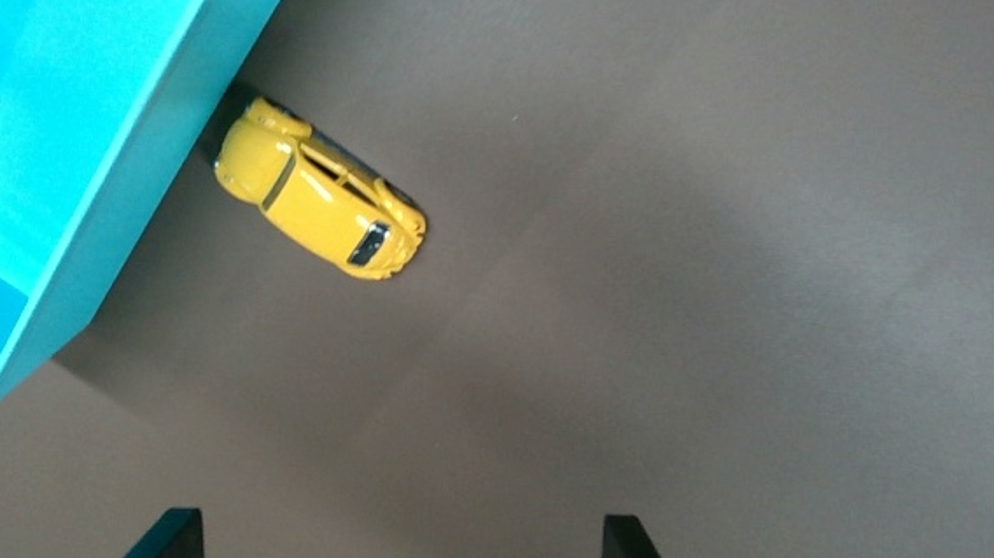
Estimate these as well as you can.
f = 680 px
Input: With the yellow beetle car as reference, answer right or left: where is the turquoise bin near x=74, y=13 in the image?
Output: Left
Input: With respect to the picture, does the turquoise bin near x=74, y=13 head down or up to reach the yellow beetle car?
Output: Down
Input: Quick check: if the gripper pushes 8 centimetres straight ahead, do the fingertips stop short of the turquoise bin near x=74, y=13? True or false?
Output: True
